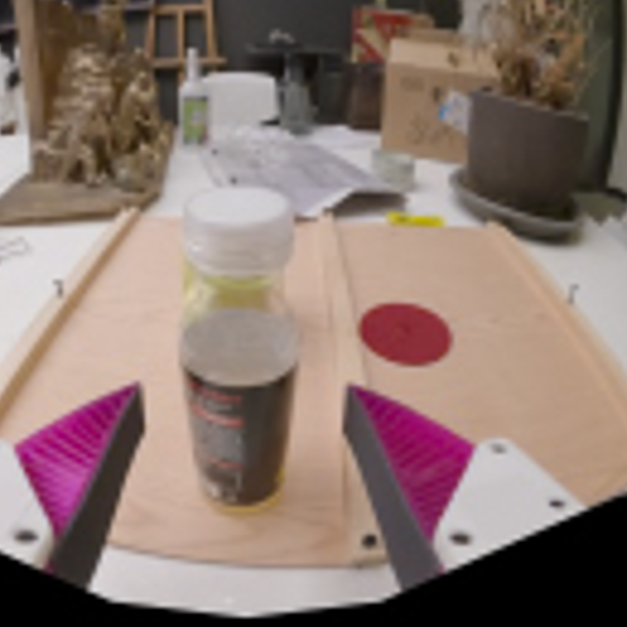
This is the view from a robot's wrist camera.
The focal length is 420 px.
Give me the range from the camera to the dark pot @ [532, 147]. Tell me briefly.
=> About 53.4 centimetres from the camera.
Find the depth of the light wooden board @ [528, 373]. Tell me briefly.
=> Maybe 35.4 centimetres.
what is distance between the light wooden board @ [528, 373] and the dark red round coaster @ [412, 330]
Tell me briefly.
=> Roughly 12.4 centimetres.
